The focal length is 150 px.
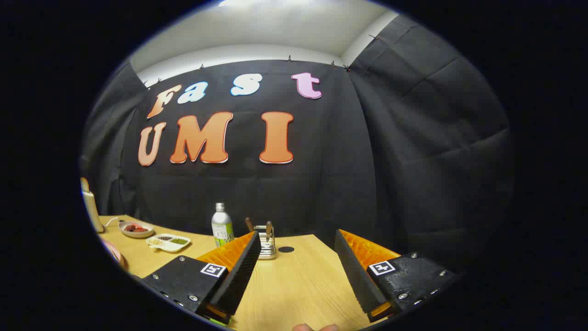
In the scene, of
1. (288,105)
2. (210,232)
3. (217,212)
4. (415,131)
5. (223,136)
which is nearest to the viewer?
(217,212)

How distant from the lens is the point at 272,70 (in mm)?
892

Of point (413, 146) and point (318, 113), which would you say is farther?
point (318, 113)

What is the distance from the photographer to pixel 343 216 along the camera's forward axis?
2.518 ft

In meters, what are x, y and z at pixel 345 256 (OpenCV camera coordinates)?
(0.038, 0.079, 0.100)

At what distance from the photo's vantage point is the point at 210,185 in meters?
0.670

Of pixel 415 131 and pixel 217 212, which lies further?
pixel 415 131

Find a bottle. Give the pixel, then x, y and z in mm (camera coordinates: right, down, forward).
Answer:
(222, 227), at (-222, 185, 370)

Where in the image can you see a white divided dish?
(168,242)

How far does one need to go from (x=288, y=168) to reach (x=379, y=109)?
2.289 ft

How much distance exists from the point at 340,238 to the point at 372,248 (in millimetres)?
36

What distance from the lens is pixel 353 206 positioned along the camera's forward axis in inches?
30.51

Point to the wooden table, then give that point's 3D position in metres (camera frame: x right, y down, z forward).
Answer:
[294, 284], at (-0.010, 0.282, 0.238)

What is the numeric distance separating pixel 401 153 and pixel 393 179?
0.538 ft

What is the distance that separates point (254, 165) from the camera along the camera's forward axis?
73.8cm

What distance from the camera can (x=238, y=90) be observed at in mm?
802

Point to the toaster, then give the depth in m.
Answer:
(265,243), 0.386 m

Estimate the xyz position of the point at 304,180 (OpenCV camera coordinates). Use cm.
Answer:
(3.1, 5.2, 77.8)

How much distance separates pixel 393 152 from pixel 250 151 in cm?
75.8

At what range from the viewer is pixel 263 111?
0.803 meters

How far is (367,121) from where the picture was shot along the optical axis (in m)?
0.877
